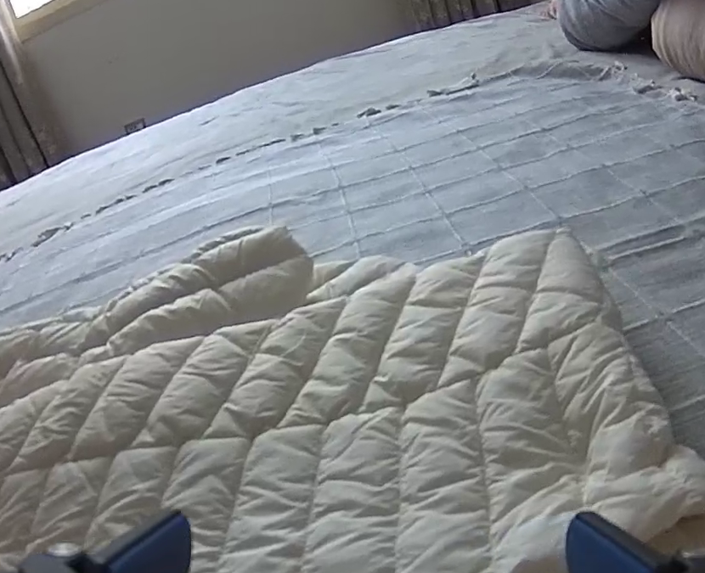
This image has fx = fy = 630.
Distance of pixel (290, 273) from the lens?
Answer: 37.9 centimetres.
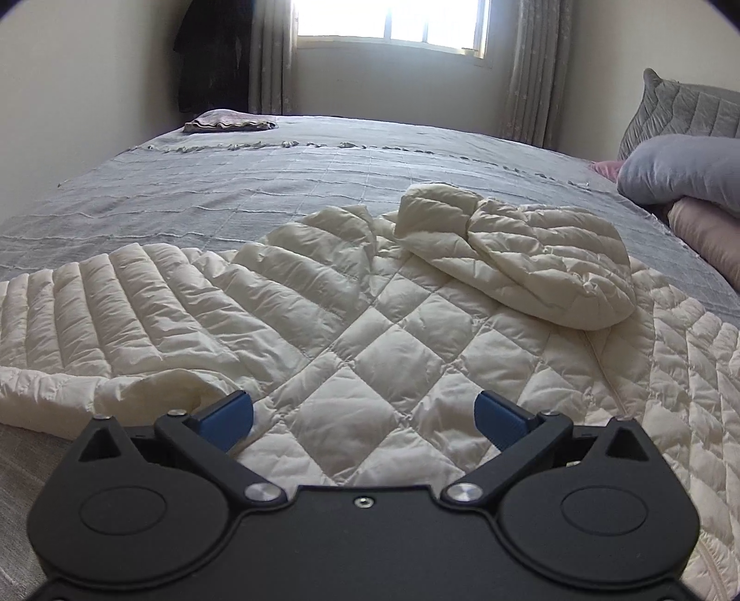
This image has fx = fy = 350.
Distance of pixel (268, 287) from the lens?
Answer: 22.2 centimetres.
